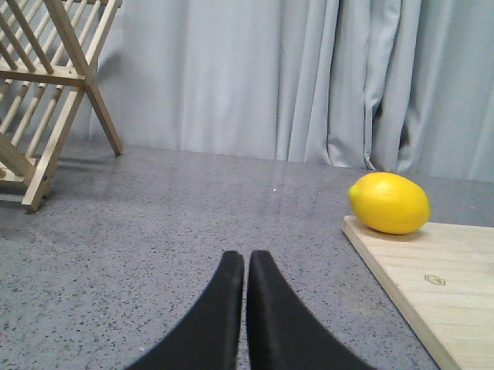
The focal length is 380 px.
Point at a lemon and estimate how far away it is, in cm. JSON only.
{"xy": [389, 203], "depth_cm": 38.8}
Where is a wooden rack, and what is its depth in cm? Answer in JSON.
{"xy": [42, 93], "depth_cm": 51.7}
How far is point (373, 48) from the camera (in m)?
0.71
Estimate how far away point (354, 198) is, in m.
0.41
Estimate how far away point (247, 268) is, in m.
0.28
